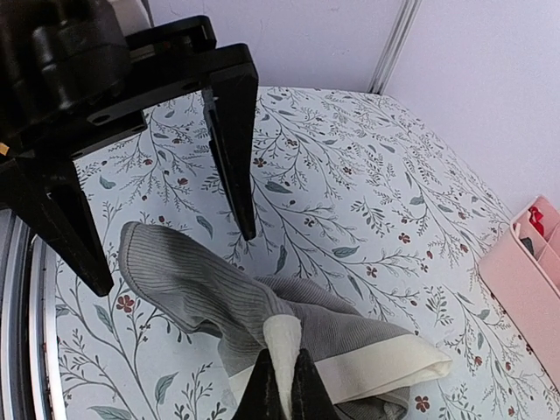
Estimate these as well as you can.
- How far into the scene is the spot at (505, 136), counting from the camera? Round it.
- 46cm
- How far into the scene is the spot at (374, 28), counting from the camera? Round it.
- 60cm
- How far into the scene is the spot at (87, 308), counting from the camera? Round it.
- 20cm
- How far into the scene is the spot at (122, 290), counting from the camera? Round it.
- 22cm
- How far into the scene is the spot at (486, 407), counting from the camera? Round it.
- 20cm
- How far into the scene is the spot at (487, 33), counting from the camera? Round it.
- 43cm
